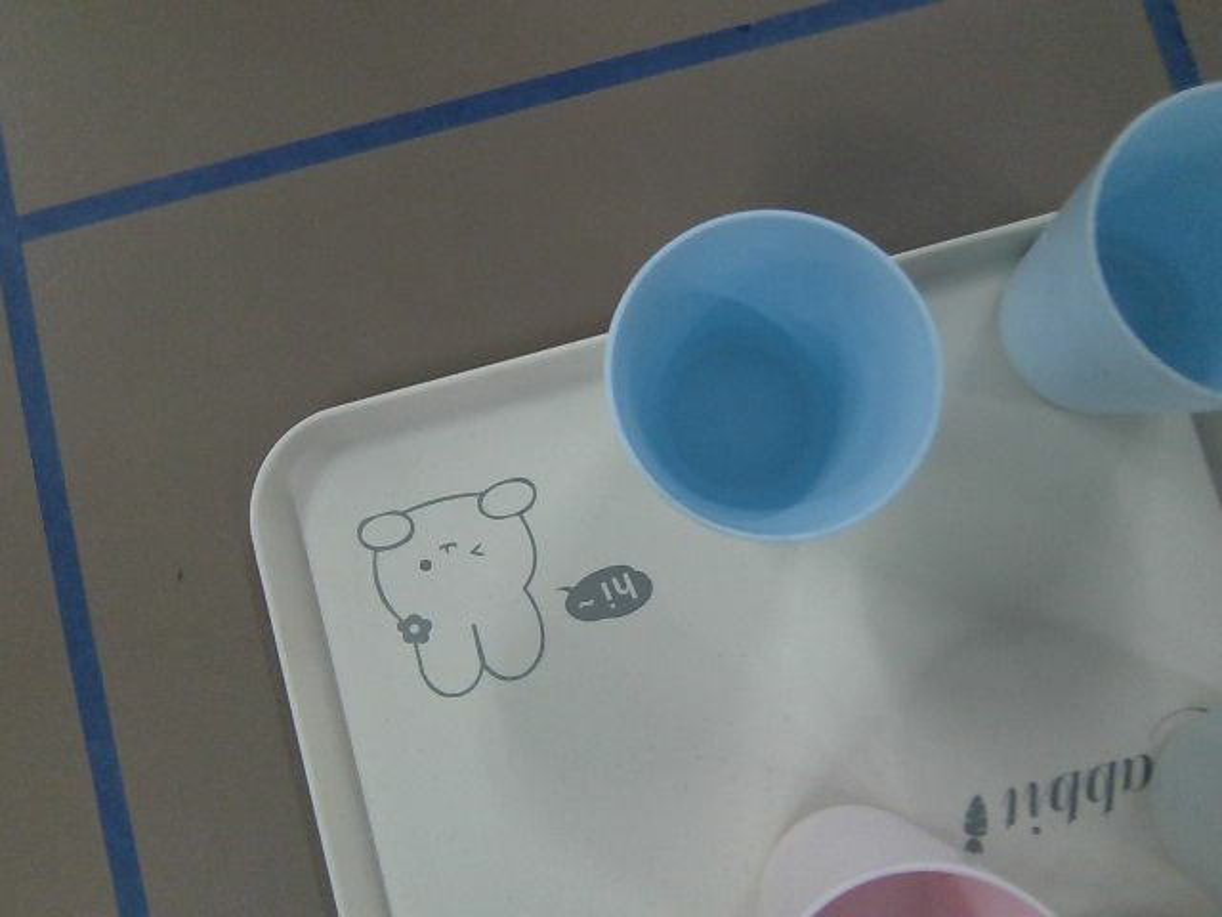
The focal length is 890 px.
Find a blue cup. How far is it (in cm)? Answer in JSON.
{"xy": [774, 373], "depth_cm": 27.8}
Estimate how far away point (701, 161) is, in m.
0.293
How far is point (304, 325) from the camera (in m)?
0.296
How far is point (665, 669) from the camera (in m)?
0.280
